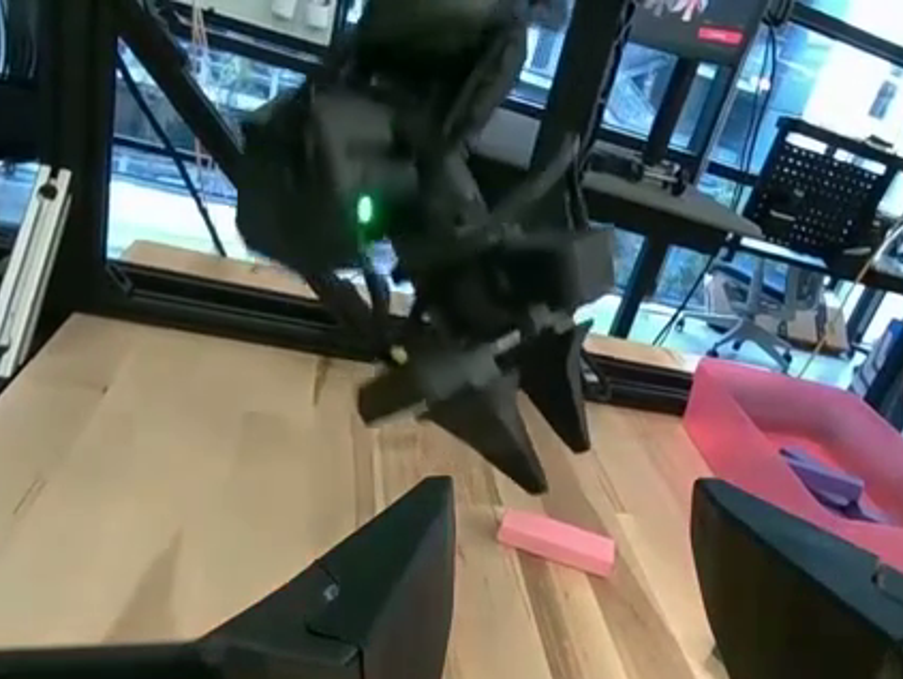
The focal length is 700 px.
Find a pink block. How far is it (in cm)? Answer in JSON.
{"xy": [538, 534], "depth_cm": 43.8}
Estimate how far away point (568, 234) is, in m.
0.340
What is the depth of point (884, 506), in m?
0.647
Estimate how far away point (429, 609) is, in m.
0.084
